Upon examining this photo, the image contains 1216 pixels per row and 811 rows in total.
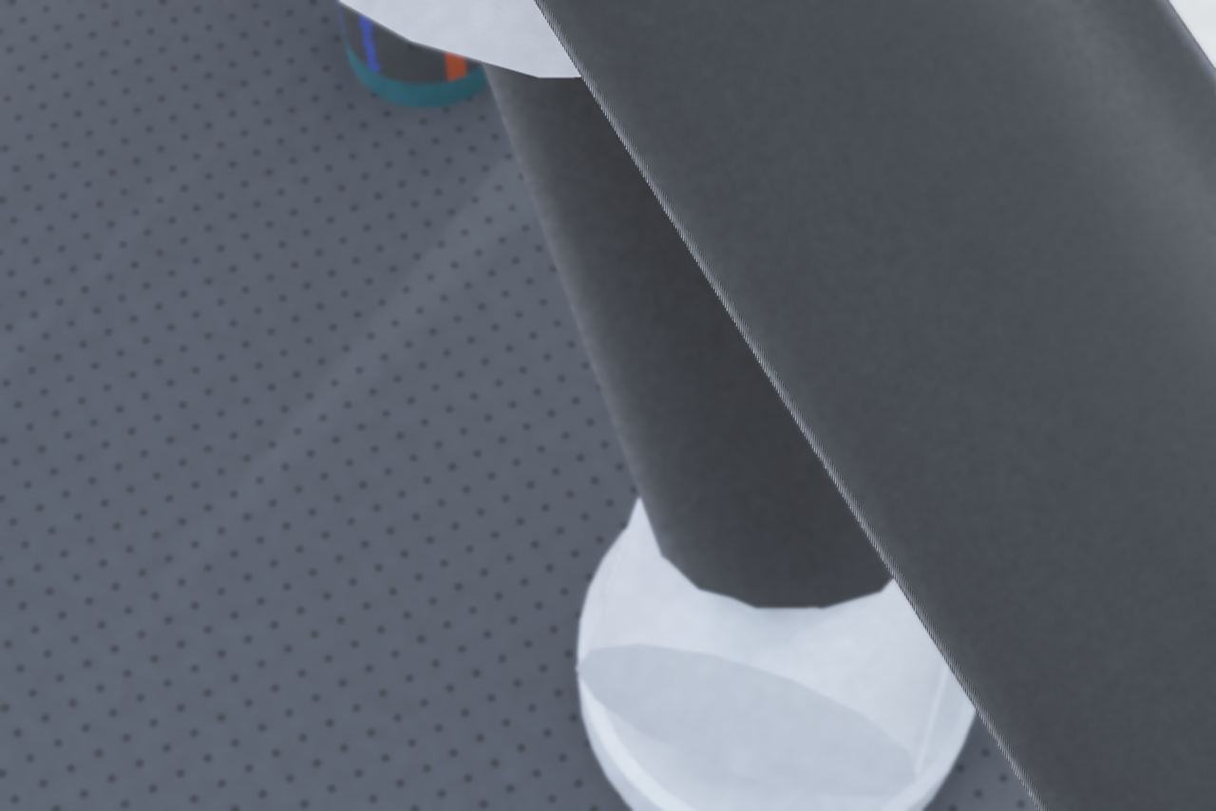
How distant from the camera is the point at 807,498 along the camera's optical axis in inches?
18.97

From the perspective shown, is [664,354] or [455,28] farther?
[664,354]

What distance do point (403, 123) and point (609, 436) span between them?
0.463 ft

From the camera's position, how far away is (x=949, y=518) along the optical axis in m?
0.263

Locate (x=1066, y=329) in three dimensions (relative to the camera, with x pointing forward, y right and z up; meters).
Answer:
(0.254, 0.053, 0.009)

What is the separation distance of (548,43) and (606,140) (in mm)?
48

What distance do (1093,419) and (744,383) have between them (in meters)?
0.185

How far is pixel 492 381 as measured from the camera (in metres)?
0.729

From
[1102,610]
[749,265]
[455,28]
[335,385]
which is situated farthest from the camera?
[335,385]

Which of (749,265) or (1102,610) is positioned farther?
(749,265)

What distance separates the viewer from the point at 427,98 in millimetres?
770

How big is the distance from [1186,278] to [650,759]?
40.4 cm

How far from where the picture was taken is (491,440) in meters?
0.720

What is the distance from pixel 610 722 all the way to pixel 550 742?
0.040 meters

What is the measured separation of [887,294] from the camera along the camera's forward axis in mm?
262

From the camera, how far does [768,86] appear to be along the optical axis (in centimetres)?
26.6

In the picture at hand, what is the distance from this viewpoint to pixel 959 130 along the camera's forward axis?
25.8cm

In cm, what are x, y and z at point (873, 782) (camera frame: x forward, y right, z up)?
(57.3, 6.9, -9.8)

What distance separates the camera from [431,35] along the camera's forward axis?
32.7 centimetres

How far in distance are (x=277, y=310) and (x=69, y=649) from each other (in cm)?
13.3

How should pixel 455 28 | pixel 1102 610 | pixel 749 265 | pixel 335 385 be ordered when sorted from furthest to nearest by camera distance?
pixel 335 385 > pixel 455 28 > pixel 749 265 > pixel 1102 610

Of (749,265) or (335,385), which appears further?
(335,385)

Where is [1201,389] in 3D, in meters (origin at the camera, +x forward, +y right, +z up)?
(0.251, 0.068, 0.002)
